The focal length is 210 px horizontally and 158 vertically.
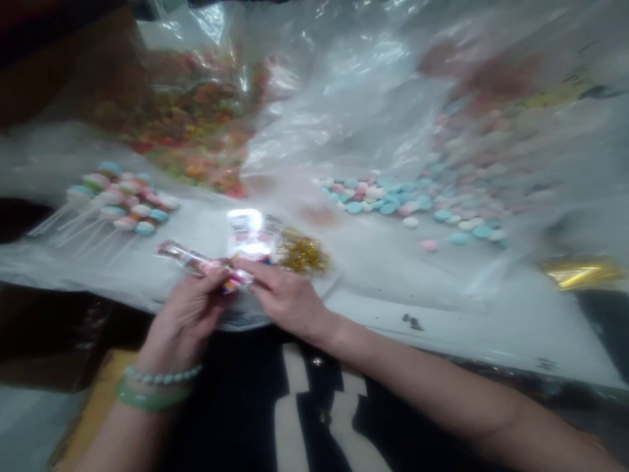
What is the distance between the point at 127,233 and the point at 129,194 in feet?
0.288

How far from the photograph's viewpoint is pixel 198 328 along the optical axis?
21.0 centimetres

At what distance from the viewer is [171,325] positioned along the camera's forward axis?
7.55 inches

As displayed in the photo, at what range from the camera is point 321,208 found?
1.274ft

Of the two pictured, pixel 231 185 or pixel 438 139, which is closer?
pixel 231 185

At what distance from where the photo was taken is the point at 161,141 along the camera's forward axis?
40.6 cm

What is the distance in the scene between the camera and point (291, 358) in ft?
0.839

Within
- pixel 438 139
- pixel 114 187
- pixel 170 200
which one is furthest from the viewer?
pixel 438 139

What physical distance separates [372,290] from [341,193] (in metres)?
0.228

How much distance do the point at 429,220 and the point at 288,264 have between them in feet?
0.962

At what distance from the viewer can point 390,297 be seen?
1.164 feet

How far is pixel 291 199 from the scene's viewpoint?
0.381 m

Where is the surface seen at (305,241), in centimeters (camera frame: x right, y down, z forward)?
(-1.7, 1.1, 34.1)

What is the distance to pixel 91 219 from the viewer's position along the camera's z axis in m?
0.264

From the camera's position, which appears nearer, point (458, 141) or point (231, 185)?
point (231, 185)

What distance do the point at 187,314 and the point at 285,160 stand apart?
233mm

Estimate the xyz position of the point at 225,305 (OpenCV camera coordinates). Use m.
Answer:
(-0.124, 0.128, 0.270)

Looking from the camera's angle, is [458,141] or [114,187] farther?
[458,141]

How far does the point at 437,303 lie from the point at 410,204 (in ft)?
0.759

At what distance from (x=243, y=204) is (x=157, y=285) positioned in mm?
220

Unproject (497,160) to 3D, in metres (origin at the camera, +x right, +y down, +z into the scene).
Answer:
(0.311, -0.174, 0.432)

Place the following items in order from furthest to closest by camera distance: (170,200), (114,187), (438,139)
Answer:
(438,139)
(170,200)
(114,187)

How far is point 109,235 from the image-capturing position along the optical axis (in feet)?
0.929
